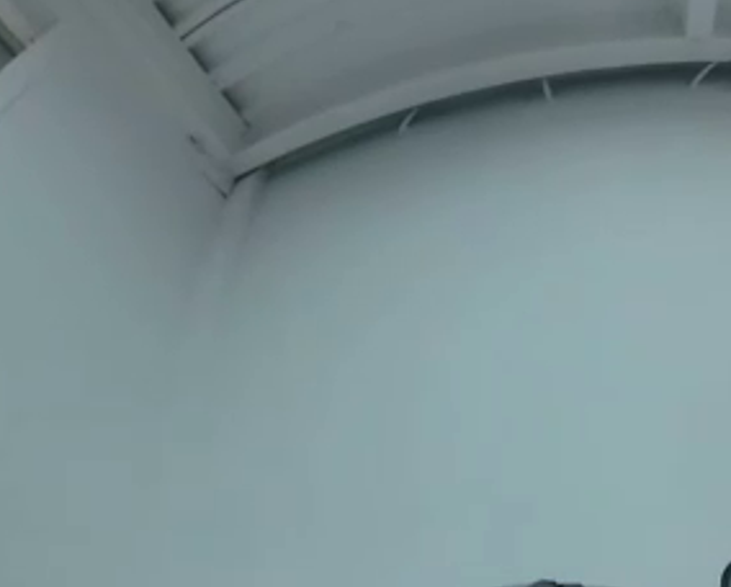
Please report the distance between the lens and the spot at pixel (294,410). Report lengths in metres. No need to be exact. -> 1.08
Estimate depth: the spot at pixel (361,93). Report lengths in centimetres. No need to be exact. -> 151
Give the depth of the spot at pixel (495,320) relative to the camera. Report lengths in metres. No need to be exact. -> 0.91
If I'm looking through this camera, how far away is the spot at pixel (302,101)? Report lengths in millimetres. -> 1717
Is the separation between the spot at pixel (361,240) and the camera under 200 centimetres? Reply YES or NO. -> YES
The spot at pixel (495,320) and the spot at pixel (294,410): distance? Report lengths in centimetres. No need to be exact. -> 58
